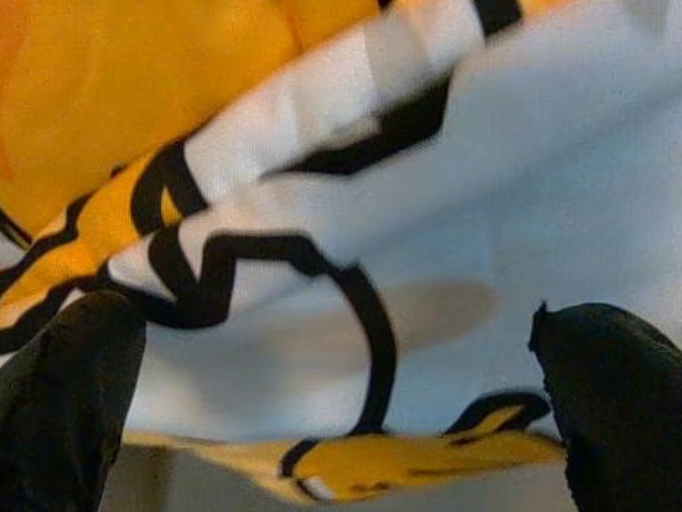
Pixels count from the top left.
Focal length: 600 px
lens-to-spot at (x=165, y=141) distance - 12.8 cm
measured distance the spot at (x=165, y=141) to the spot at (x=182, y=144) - 1.5 cm
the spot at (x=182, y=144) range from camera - 11.6 cm
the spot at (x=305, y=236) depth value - 11.0 cm
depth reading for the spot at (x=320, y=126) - 10.1 cm
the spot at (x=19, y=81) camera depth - 12.0 cm
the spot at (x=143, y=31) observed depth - 11.1 cm
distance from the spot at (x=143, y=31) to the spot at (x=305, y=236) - 5.0 cm
